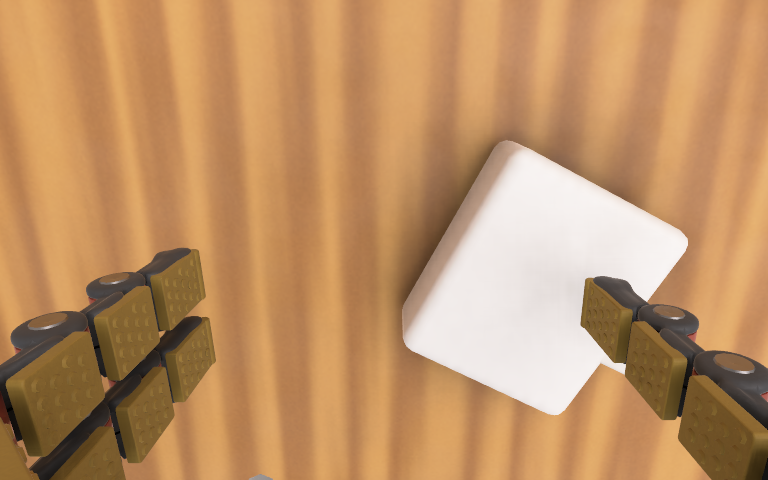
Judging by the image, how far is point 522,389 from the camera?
19.9 cm

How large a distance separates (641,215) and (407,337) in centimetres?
10.2

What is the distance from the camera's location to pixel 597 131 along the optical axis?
0.203 metres

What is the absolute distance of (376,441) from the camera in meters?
0.256

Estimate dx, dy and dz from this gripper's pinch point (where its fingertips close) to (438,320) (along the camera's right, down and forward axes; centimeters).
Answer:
(1.9, 1.0, 2.3)

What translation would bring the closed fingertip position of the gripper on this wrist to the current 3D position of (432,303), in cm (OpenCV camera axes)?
(1.6, 0.3, 2.2)

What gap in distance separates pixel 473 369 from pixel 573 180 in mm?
86

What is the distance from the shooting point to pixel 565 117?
201mm

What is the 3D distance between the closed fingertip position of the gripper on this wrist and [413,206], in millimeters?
62

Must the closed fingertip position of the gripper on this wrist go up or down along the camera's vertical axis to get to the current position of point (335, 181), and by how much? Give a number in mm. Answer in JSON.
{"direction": "up", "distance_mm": 49}

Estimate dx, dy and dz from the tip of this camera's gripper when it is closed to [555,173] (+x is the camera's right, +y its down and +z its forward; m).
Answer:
(0.060, -0.047, 0.004)

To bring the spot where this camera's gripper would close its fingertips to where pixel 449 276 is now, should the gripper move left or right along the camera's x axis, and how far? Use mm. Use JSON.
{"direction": "right", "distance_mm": 23}

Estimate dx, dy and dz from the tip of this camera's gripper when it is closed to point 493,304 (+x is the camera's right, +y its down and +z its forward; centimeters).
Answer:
(4.1, 0.3, 2.0)

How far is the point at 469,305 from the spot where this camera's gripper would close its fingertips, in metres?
0.038

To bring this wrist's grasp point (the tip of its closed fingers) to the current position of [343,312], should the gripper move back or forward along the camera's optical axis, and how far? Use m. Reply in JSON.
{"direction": "forward", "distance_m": 0.065}

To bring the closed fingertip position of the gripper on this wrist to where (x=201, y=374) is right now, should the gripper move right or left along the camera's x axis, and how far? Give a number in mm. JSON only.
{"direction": "left", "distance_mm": 66}

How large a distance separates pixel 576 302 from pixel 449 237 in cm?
5.7

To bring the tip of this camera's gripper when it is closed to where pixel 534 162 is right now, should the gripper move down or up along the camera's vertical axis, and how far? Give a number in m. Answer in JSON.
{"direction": "up", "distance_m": 0.051}

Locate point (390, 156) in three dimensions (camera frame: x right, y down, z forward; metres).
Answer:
(0.003, -0.037, 0.208)

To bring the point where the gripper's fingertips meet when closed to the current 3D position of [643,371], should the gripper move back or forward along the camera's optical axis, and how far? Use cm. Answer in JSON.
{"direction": "back", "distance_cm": 4.2}
